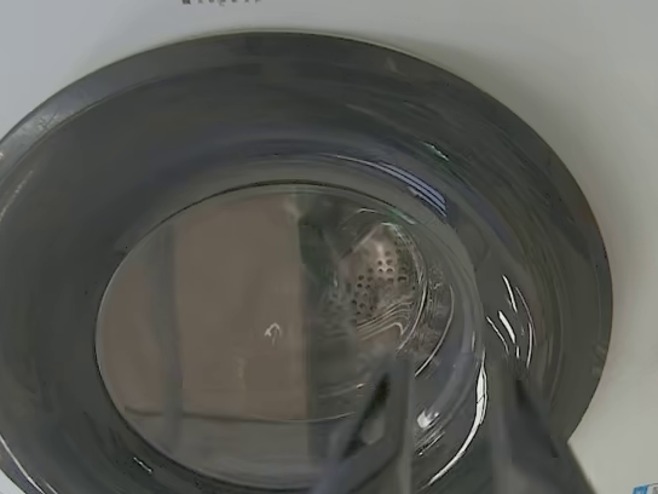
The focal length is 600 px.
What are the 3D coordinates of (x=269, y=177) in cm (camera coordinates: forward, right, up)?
(39.8, -3.7, 4.4)

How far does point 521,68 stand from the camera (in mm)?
387

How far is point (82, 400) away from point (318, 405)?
189 mm

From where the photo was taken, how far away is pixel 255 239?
47.1 cm

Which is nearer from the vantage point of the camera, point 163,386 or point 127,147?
point 127,147

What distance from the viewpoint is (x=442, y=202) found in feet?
1.326

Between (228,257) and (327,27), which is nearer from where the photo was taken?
(327,27)

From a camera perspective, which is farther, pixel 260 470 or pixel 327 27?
pixel 260 470

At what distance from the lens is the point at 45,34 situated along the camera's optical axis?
0.373 m

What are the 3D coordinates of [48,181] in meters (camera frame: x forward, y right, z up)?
(0.371, -0.156, 0.037)

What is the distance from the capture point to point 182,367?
509 millimetres

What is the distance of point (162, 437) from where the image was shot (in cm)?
51.3

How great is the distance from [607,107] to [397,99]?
16.0 cm

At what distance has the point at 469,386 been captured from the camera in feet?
1.608

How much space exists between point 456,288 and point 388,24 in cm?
21.0

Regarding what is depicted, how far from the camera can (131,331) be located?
0.476 m

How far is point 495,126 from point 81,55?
0.245 metres

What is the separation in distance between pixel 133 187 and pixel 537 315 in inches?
11.34

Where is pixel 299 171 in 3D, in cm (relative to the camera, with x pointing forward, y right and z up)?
(39.6, -1.8, 4.8)

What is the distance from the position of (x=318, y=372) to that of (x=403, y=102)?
0.902ft

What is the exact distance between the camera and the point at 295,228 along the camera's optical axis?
472 millimetres
